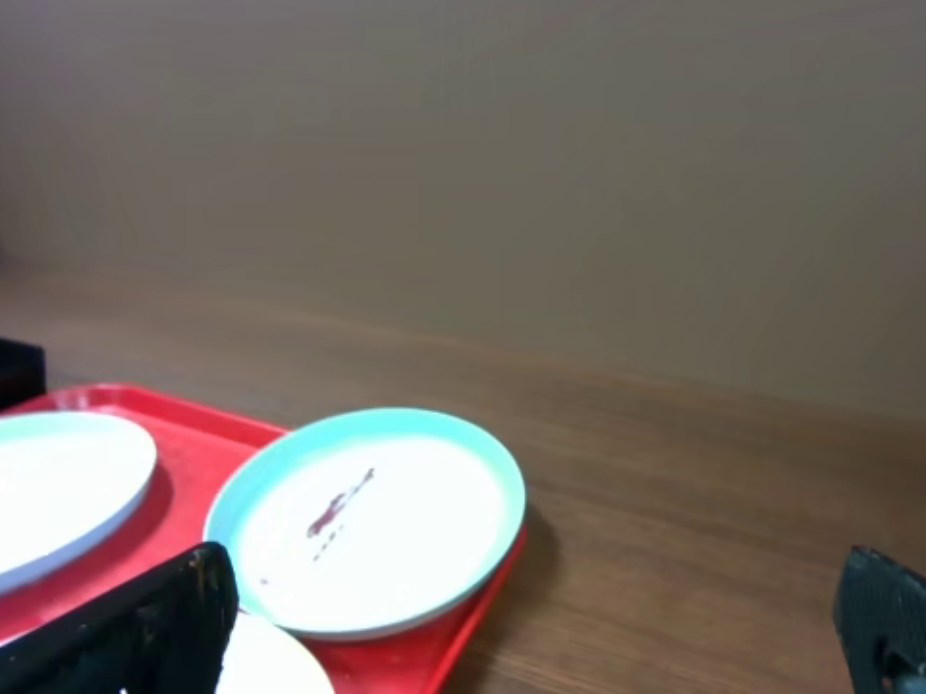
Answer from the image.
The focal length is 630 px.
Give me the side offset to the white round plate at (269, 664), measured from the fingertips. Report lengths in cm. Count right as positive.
-11.9
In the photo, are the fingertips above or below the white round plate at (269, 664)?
above
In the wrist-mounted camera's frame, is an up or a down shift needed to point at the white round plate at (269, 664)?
down
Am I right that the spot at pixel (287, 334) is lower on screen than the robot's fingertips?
no
